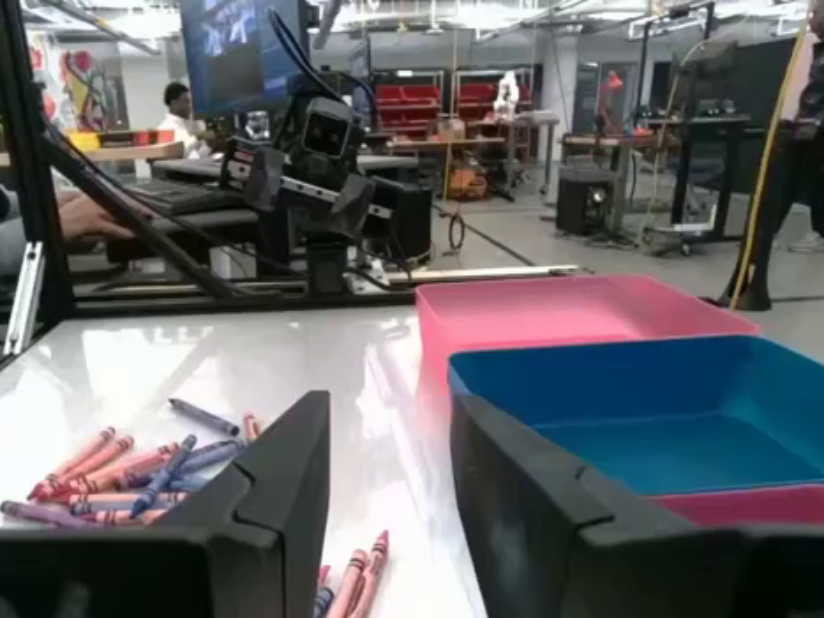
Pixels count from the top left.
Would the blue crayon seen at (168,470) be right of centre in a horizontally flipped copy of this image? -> yes
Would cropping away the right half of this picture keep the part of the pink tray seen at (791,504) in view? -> no
